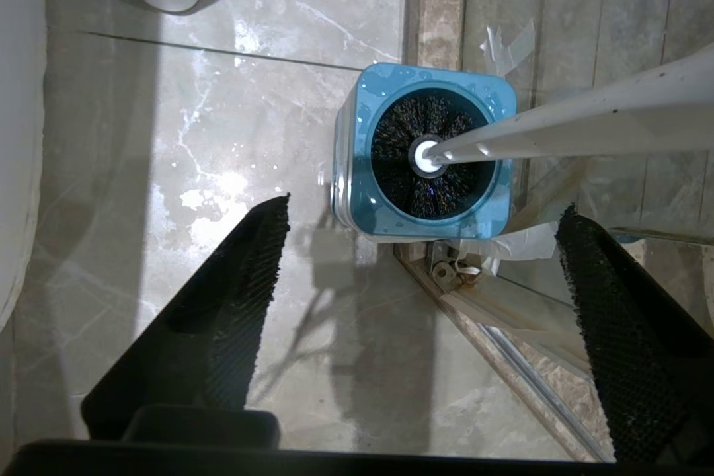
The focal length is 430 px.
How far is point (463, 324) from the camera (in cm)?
43.3
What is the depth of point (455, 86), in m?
0.26
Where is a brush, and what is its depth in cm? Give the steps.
Location: (432, 190)
Edges: (417, 91), (444, 218)
Size in pixels = √((444 - 417)² + (218 - 91)²) = 130 px
Physical size ≈ 7.9 cm
Distance = focal length · physical size / size in pixels = 430 · 7.9 / 130 = 26.1 cm
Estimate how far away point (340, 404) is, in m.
0.45
